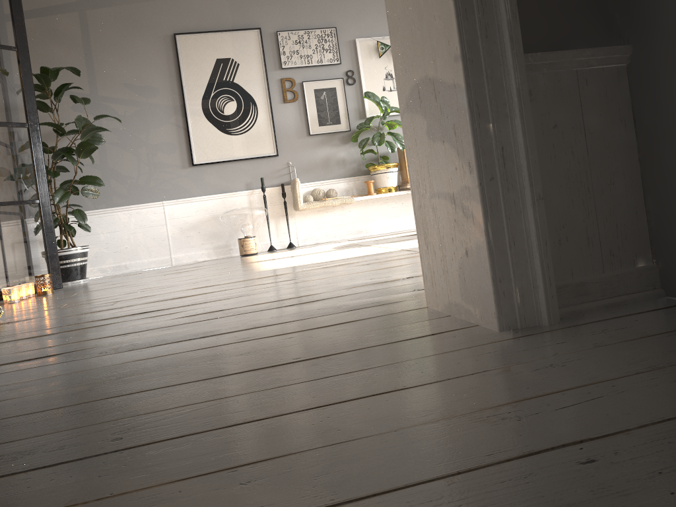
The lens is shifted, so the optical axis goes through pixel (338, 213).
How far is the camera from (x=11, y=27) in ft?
13.7

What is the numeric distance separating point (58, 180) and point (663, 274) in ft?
16.5

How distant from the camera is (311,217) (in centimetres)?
567

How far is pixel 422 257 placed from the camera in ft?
5.38

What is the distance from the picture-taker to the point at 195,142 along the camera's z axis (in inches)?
214

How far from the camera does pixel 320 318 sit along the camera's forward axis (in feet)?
5.60

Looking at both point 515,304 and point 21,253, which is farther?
point 21,253

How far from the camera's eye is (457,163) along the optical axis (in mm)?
1338

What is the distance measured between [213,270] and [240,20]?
8.72ft

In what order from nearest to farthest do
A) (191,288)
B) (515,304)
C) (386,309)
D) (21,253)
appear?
(515,304) → (386,309) → (191,288) → (21,253)

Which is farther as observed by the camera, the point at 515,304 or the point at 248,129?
the point at 248,129

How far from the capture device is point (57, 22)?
5205mm

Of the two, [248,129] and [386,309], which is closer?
[386,309]

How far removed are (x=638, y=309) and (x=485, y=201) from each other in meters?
0.42

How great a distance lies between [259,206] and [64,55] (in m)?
2.18

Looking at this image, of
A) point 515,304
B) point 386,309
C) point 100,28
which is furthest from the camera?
point 100,28

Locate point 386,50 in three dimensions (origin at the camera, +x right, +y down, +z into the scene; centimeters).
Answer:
(48, -162, 581)

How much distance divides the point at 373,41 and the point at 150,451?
542 centimetres

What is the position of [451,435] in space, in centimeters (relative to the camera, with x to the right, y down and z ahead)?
(15, 29, 76)

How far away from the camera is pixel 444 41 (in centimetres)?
131

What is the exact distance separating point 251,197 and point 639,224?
4.44m

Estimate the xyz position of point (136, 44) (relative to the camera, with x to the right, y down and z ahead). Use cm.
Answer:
(-184, -155, 535)

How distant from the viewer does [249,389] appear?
109 centimetres
